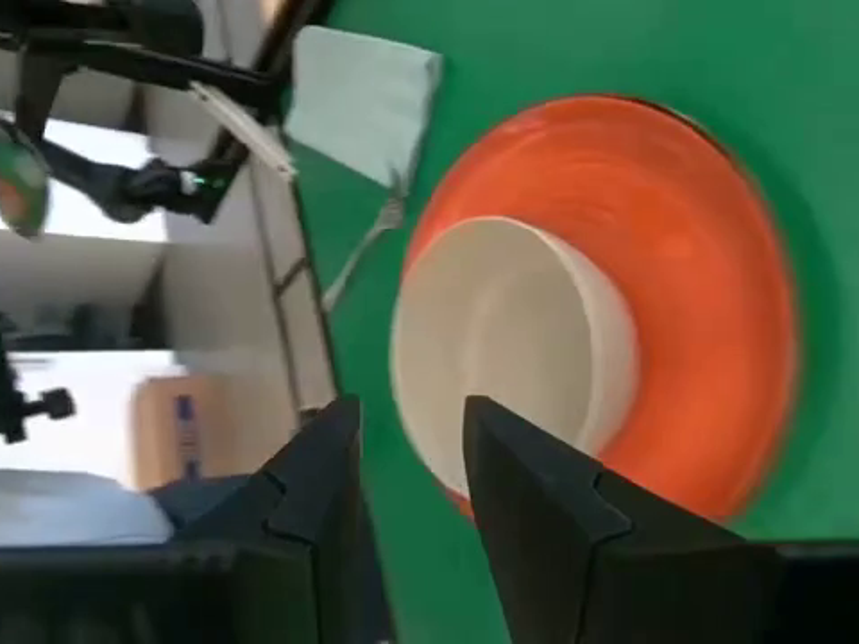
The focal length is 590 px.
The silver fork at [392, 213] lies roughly 41.5 cm from the fingertips.
